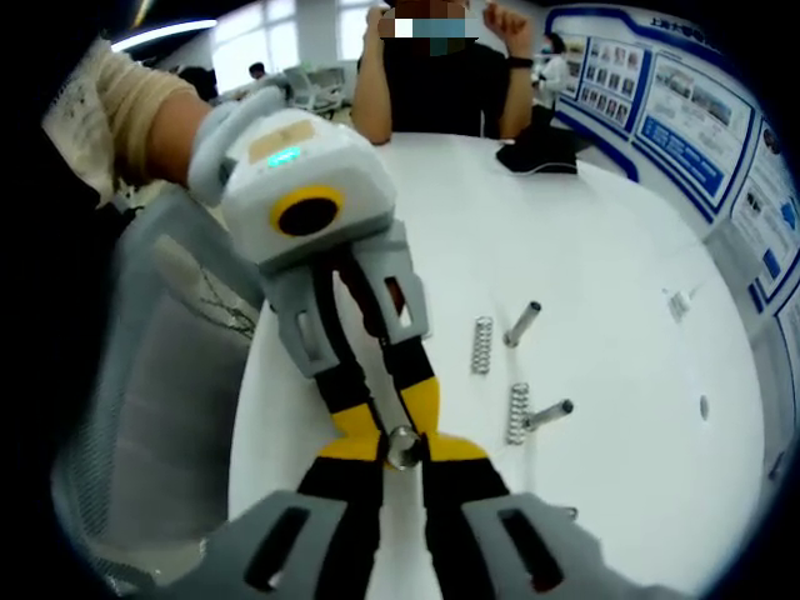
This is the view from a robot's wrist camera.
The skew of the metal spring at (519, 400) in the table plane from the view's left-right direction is 76 degrees.
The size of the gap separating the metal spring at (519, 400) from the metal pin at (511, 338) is 4 centimetres.
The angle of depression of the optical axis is 54 degrees.
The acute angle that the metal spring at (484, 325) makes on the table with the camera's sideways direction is 75 degrees.
